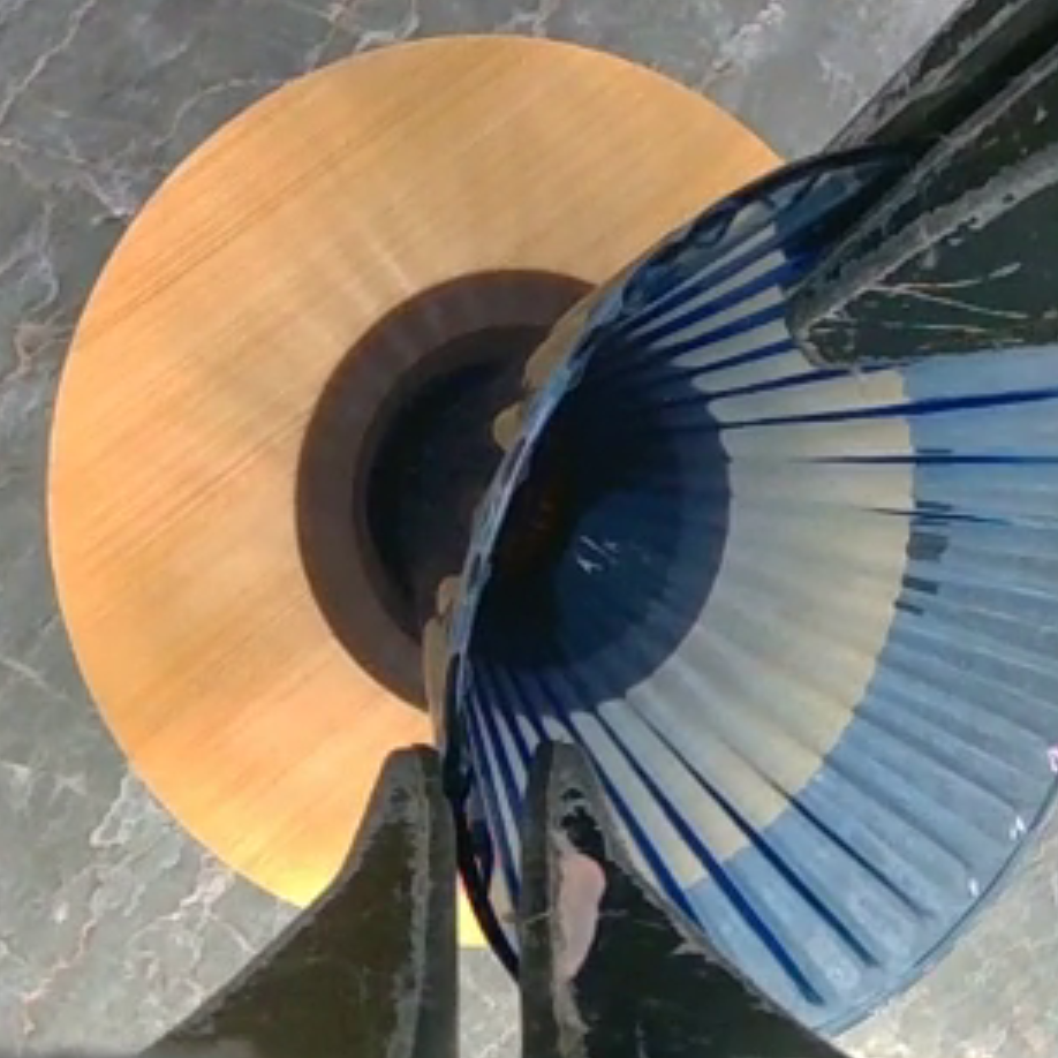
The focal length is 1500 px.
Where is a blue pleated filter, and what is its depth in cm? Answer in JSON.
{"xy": [803, 558], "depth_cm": 19.6}
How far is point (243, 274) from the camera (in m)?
0.18
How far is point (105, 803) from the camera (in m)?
0.28
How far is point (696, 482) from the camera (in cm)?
19.7
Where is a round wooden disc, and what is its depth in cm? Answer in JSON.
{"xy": [458, 160], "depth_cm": 18.8}
